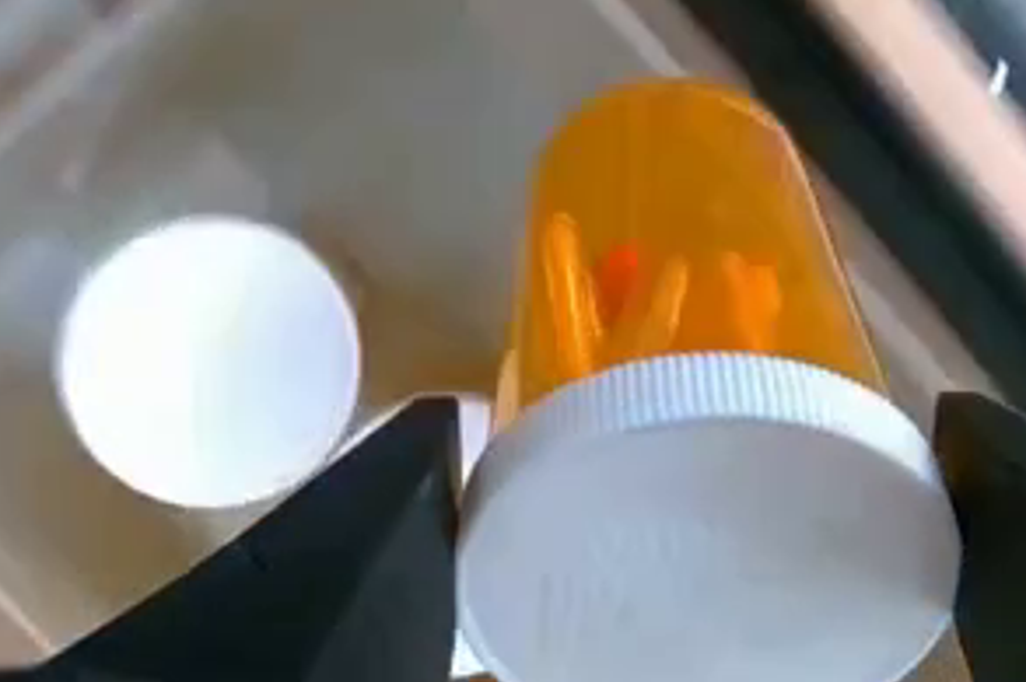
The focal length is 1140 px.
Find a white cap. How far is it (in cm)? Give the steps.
Pixel: (709, 547)
Endpoints: (460, 550), (957, 550)
Size in the image = 957 - 460 = 497 px
True size ~ 4.2 cm
Distance = focal length * true size / size in the image = 1140 * 4.2 / 497 = 9.6 cm
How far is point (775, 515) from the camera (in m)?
0.095
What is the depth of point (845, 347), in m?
0.107
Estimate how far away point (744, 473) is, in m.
0.093
